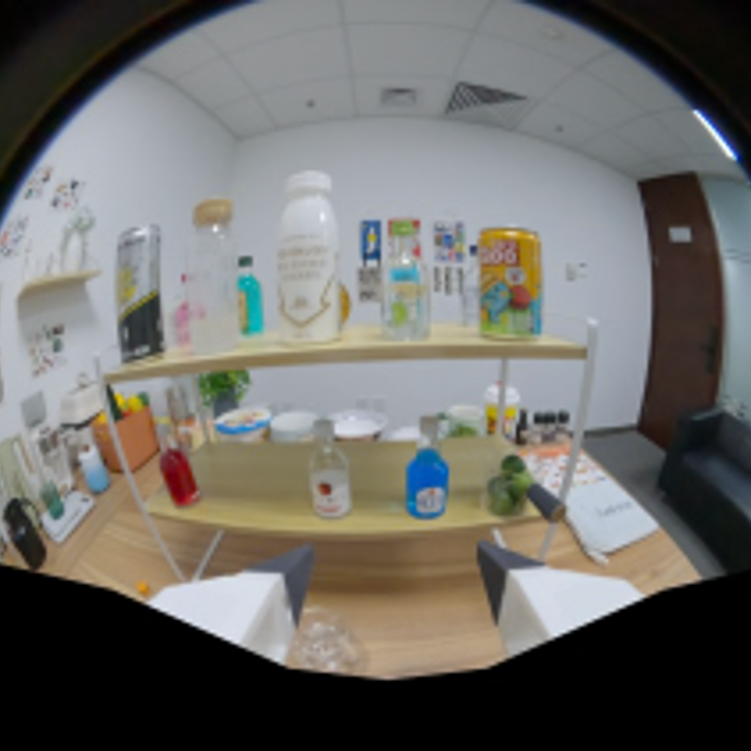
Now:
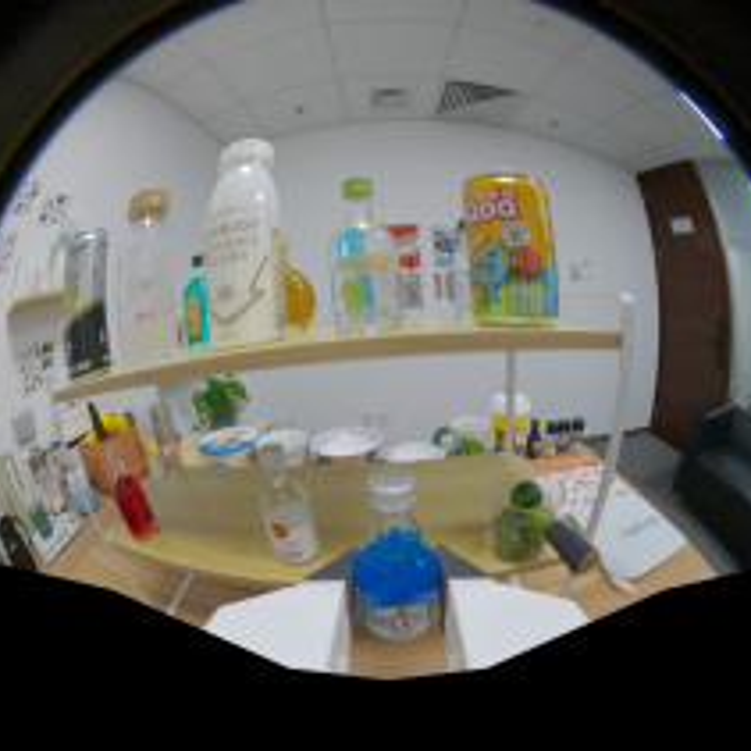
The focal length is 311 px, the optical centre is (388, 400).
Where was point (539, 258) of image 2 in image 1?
[529, 293]
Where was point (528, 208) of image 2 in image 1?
[525, 257]
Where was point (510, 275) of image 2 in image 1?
[508, 305]
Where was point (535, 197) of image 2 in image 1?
[532, 248]
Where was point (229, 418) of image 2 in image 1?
[232, 400]
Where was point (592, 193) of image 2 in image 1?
[593, 197]
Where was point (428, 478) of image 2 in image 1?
hidden
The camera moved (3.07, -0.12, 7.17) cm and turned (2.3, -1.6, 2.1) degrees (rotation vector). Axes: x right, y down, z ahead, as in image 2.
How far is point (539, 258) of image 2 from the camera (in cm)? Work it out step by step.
In image 1: (529, 293)
Lens distortion: too large to triangulate
Depth ≈ 14.0 cm
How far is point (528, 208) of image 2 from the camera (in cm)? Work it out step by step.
In image 1: (525, 257)
Lens distortion: too large to triangulate
Depth ≈ 13.1 cm
